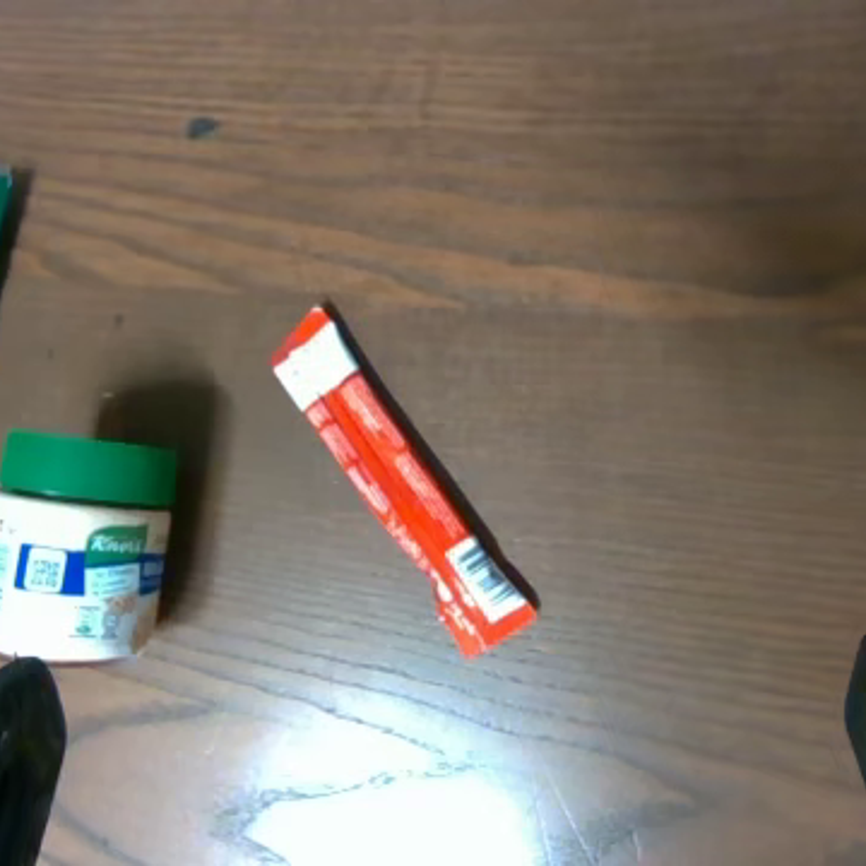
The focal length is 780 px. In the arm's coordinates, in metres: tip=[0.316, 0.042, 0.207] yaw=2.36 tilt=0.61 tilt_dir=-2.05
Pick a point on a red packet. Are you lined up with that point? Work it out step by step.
Red packet: at (484, 609)
Where the gripper would land if it went straight down: (551, 603)
Offset right in the image ≈ -0.025 m
Offset up in the image ≈ -0.002 m
Image right, in the arm's axes = (cos(yaw), sin(yaw)) = (cos(2.36), sin(2.36)) = (-0.710, 0.704)
Image up, in the arm's axes = (-sin(yaw), cos(yaw)) = (-0.704, -0.710)
Move = offset right * image right + offset up * image up = -0.025 * (-0.710, 0.704) + (-0.002) * (-0.704, -0.710) = (0.019, -0.016) m
New position = tip + move = (0.316, 0.042) + (0.019, -0.016) = (0.335, 0.026) m
Length of the move = sqrt(0.019^2 + (-0.016)^2) = 0.025 m
Lined up (within 0.02 m)? 0.025 >= 0.02, so no
